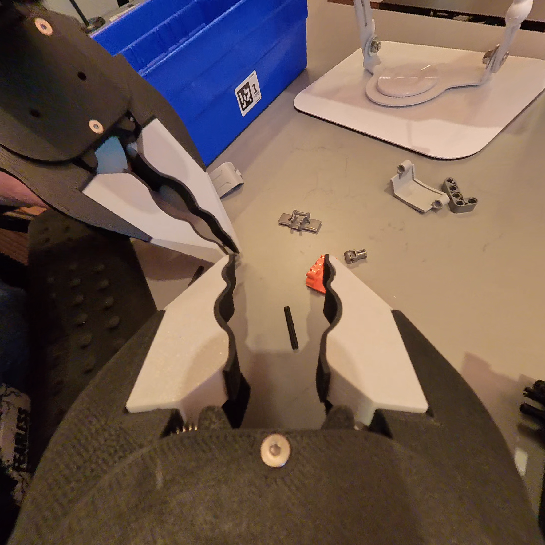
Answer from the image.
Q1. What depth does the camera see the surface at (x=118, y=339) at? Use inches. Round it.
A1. 7 inches

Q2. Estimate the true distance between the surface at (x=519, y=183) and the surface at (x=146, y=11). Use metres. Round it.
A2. 0.50 metres

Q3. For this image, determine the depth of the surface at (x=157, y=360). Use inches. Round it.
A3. 3 inches

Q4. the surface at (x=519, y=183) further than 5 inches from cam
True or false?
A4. True

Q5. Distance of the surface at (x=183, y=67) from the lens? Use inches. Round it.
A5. 9 inches

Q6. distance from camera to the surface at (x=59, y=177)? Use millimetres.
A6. 130 millimetres

